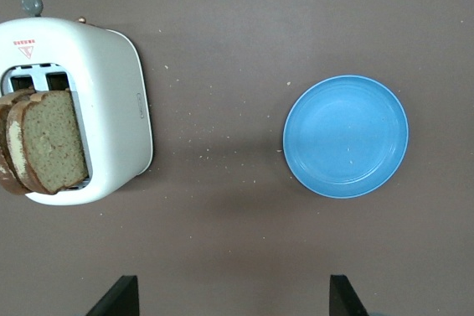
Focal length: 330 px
required lateral move for the toaster: Left.
planar TCP move to the tan bread slice at (43, 132): 0.211 m left, 0.075 m up.
gripper advance to level with the tan bread slice at (43, 132): 0.179 m.
fingertip-to-blue plate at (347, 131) displacement: 0.159 m right, 0.076 m up, 0.375 m forward.
the toaster depth estimate: 0.358 m.
